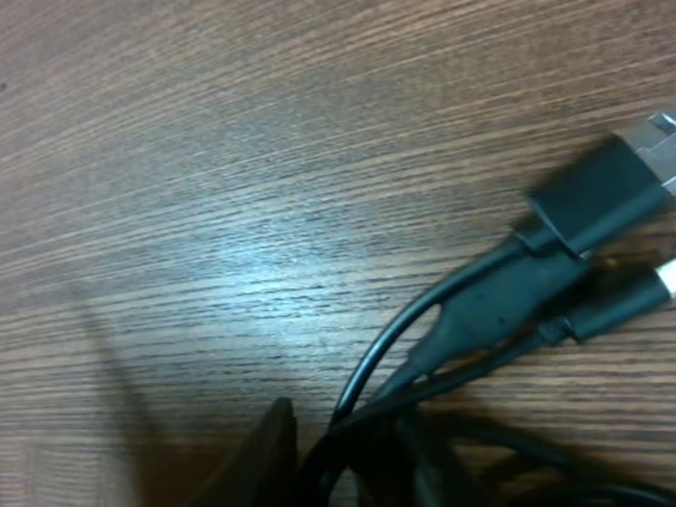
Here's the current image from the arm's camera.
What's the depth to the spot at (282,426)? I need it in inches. The spot at (282,426) sits 3.1 inches from the camera.
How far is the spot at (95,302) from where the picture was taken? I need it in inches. The spot at (95,302) has a depth from the camera of 6.0 inches.
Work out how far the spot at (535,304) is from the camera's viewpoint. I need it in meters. The distance between the lens and the spot at (535,304) is 0.085 meters.
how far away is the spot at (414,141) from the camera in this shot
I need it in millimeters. The distance from the camera to the spot at (414,141) is 109 millimeters.
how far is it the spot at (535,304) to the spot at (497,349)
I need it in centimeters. The spot at (535,304) and the spot at (497,349) are 1.2 centimeters apart.
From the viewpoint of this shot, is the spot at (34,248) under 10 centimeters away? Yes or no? No.
